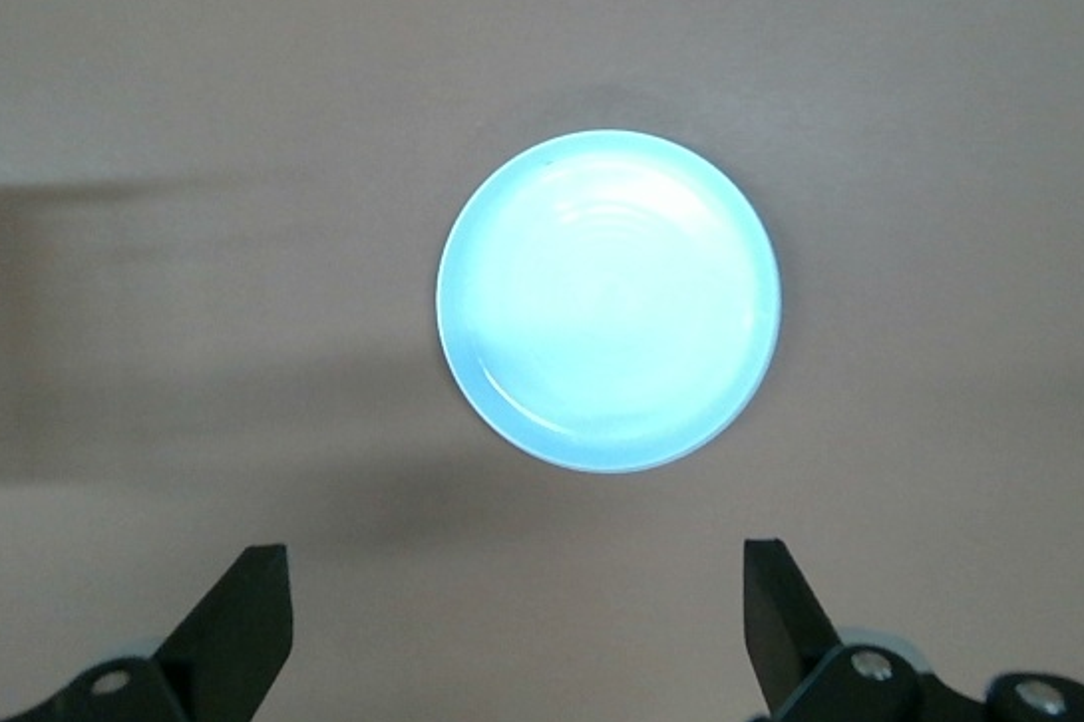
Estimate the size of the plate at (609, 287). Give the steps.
Real size ≈ 18.3 cm
Edges: (438, 300), (780, 300)
Size in the image = 780 - 438 = 342 px
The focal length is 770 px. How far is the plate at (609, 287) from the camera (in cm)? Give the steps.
Distance from the camera = focal length · real size / size in the image = 770 · 18.3 / 342 = 41.2 cm
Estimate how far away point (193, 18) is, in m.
0.425
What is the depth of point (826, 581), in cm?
43.3
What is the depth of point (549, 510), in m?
0.436
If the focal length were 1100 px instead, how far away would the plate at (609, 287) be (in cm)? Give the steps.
Distance from the camera = focal length · real size / size in the image = 1100 · 18.3 / 342 = 58.9 cm
